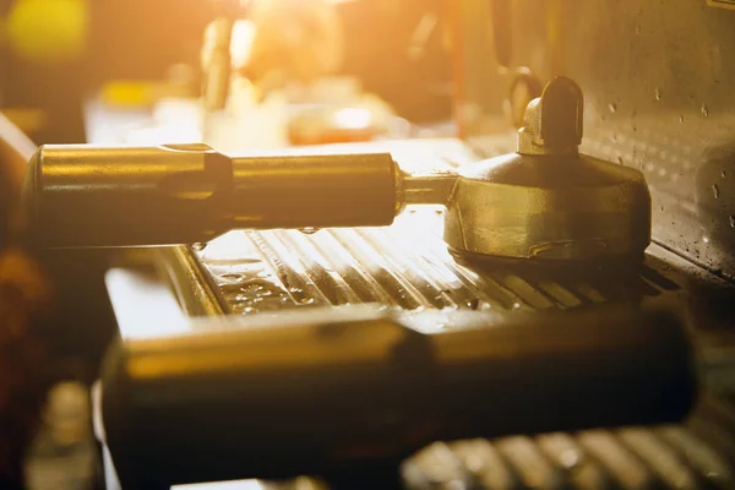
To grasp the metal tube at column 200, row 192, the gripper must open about 3cm.
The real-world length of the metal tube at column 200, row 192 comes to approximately 13cm.
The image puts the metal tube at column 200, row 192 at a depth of 48cm.
